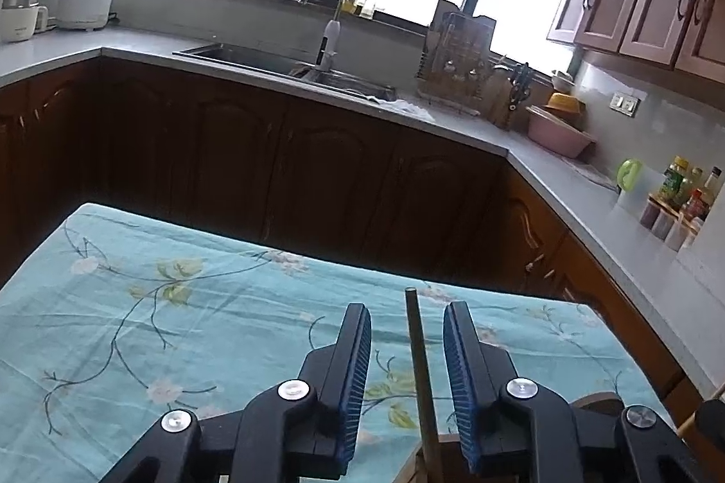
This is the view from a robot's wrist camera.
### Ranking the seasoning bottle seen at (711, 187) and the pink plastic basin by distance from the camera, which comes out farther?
The pink plastic basin.

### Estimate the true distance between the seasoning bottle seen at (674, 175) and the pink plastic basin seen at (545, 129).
About 0.61 meters.

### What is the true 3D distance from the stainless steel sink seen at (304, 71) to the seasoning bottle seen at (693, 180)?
About 1.44 meters.

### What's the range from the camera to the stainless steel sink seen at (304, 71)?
About 1.41 meters.

